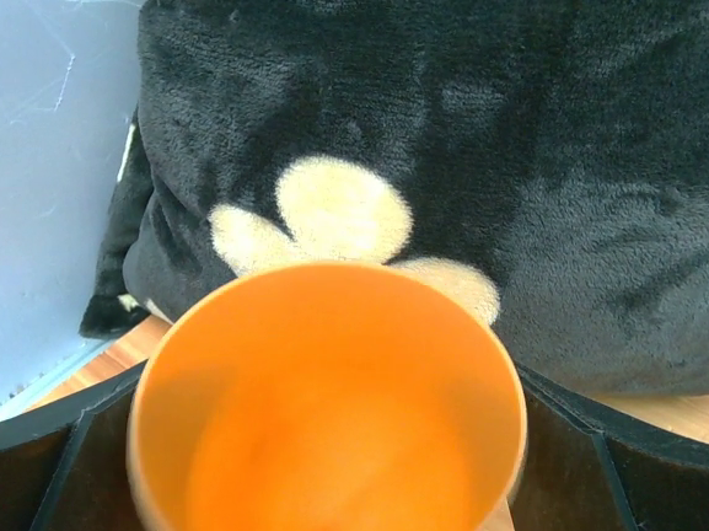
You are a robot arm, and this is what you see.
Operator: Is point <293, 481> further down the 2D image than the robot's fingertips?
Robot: yes
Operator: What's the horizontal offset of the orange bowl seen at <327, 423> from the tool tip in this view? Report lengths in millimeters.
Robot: left by 3 mm
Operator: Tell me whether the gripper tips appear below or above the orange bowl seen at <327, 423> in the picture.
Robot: above
